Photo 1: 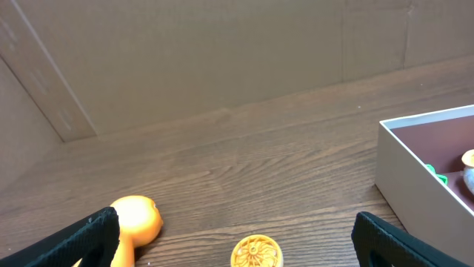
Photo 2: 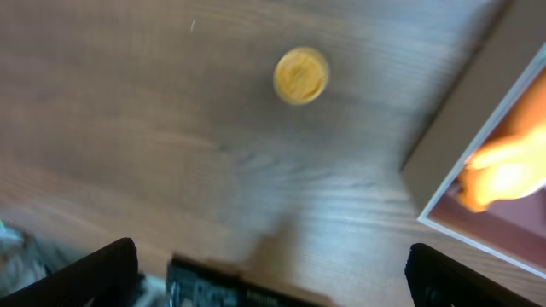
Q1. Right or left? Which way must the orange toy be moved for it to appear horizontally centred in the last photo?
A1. Left.

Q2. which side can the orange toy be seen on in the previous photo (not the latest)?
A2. Left.

